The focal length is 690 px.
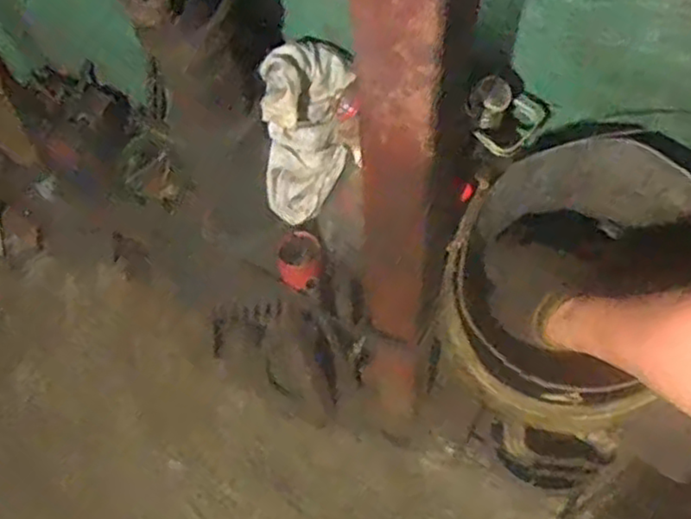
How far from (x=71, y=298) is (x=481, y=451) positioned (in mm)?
1055

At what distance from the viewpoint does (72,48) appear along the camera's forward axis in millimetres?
1387

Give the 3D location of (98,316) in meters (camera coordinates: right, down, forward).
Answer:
(-0.613, 0.141, 1.715)

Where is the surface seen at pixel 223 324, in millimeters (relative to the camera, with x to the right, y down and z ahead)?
(-272, 145, 1535)

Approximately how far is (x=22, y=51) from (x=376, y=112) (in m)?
1.106

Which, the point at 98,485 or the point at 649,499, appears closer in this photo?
the point at 649,499

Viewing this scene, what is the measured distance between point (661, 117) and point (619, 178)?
8.8 centimetres

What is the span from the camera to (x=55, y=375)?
1.690 m

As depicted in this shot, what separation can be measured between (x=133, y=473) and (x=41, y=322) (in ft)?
1.574

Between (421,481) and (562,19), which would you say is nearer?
(562,19)

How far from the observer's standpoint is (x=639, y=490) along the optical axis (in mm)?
1289

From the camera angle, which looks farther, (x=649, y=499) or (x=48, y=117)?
(x=48, y=117)

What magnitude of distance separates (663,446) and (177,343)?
105.4 centimetres

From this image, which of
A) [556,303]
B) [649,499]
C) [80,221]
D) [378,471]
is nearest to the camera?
[556,303]

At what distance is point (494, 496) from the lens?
1.361 metres

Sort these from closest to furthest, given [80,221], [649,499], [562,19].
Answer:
[562,19] < [649,499] < [80,221]

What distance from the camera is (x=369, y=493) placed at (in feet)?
4.604

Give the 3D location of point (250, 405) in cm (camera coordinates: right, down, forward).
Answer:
(-20.7, 31.6, 149.7)

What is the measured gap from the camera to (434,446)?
1.402 meters

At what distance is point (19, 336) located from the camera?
1697 mm

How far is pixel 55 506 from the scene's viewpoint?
1.491 m

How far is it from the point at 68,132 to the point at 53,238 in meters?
0.336

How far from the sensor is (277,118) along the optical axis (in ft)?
2.864
